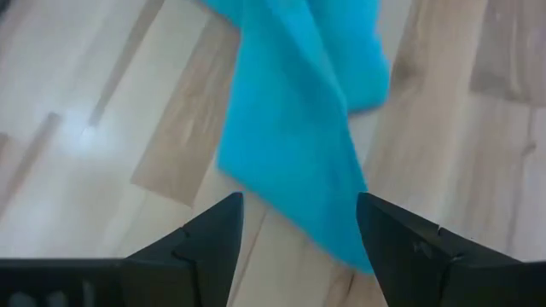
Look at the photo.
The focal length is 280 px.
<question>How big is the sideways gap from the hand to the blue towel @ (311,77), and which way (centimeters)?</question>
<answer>Around 1.3 centimeters to the right.</answer>
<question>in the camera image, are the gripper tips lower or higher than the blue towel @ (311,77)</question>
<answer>The gripper tips are lower in the camera image.</answer>
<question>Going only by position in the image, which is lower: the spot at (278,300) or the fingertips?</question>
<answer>In the image, the spot at (278,300) appears lower than the fingertips.</answer>
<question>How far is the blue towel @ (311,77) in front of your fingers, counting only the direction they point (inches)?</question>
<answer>3.2 inches or so.</answer>
